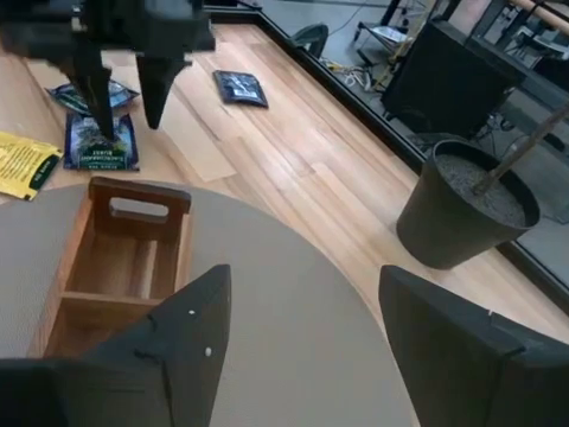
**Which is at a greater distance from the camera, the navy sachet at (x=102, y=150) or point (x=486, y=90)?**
point (x=486, y=90)

